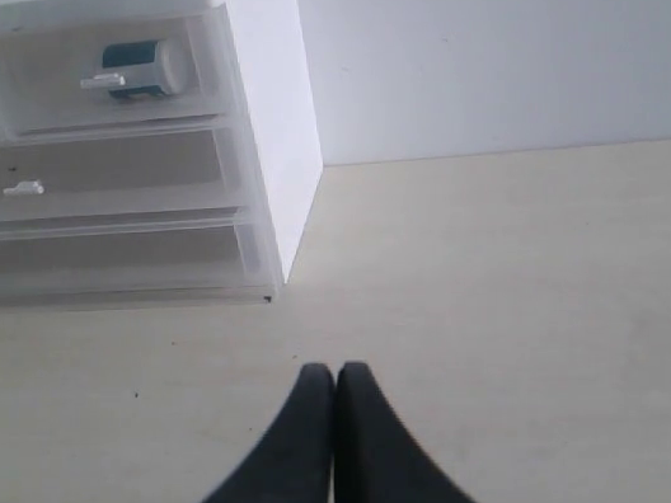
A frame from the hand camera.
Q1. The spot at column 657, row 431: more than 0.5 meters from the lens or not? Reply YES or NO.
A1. NO

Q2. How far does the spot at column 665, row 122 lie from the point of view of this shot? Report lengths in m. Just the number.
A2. 0.633

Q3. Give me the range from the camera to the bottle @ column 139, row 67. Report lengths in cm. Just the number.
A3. 42.7

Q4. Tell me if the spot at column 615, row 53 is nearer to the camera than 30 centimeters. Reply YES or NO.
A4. NO

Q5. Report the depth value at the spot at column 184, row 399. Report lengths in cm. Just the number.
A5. 41.0

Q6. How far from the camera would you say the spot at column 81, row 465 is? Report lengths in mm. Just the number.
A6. 375

